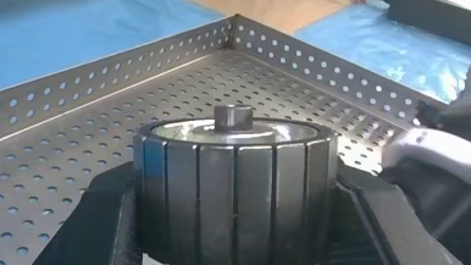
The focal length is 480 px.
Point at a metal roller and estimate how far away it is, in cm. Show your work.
Position in the image: (233, 192)
Endpoints: (137, 192), (328, 192)
Span in the image = 328 − 137 = 191 px
Real span ≈ 3.3 cm
Depth = focal length × real span ÷ span in the image = 480 × 3.3 ÷ 191 = 8.3 cm
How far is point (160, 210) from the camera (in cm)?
8.1
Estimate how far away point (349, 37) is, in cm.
65.2
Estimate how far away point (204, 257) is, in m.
0.079
